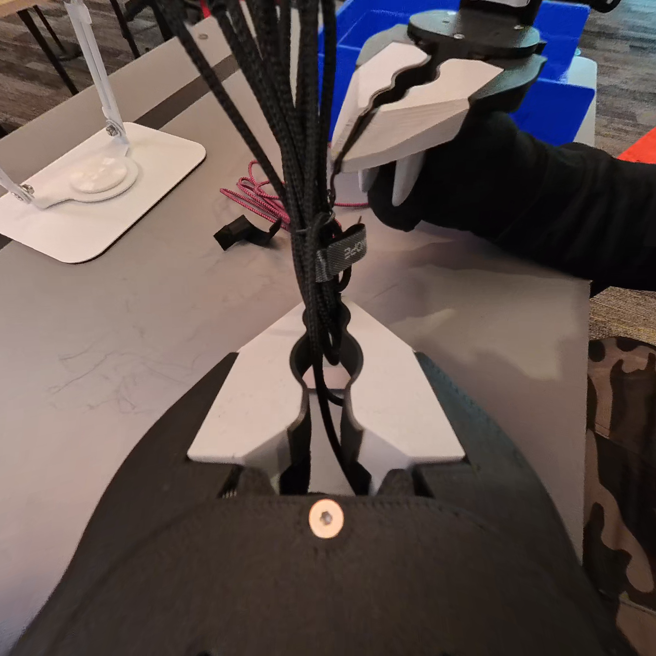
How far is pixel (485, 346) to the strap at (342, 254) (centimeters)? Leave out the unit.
19.4

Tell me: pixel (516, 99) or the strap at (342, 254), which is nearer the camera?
strap at (342, 254)

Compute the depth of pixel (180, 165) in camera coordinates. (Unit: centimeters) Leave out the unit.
35.3

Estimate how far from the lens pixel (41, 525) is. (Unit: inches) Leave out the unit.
7.3

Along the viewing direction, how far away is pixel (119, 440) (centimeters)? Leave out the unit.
20.9

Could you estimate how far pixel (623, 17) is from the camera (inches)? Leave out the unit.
96.1

